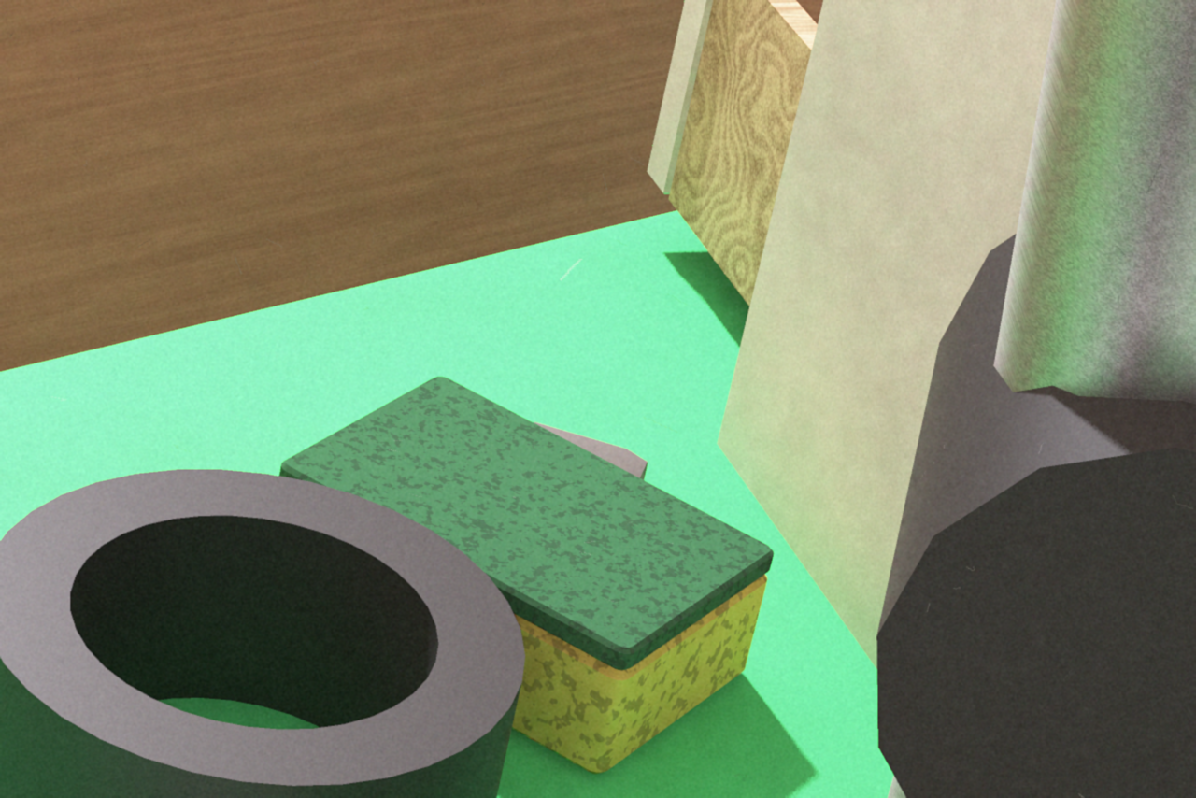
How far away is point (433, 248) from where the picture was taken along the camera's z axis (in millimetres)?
1311

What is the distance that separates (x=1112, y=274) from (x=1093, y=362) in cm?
1.7

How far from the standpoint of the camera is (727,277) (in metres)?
1.070

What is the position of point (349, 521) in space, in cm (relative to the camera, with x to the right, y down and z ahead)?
(-5.3, 2.6, 83.9)

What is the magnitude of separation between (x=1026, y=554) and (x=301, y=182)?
2.117 ft

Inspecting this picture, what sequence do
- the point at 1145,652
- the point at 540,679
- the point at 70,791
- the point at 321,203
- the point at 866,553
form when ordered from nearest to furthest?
the point at 1145,652
the point at 70,791
the point at 540,679
the point at 866,553
the point at 321,203

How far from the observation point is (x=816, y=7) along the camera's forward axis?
41.13 inches

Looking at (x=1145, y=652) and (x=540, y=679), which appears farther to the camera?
(x=540, y=679)

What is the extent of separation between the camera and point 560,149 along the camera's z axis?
1328 mm

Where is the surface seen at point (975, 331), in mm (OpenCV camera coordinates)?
(67, -12, 700)

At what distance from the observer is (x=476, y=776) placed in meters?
0.787

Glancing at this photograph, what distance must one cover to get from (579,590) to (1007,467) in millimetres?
233

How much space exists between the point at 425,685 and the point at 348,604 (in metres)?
0.051

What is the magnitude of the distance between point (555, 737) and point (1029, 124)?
0.169m

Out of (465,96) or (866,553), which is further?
(465,96)

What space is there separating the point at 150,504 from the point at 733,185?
25.4 centimetres

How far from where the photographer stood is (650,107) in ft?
4.423

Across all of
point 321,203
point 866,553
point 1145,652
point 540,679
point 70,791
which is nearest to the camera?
point 1145,652

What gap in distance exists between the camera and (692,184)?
1.057 metres

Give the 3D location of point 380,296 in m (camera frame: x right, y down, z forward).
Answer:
(-0.057, -0.027, 1.025)

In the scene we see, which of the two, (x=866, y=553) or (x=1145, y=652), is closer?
(x=1145, y=652)

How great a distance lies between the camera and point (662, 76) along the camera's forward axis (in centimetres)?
134.3

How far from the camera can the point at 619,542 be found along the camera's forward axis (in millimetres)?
878
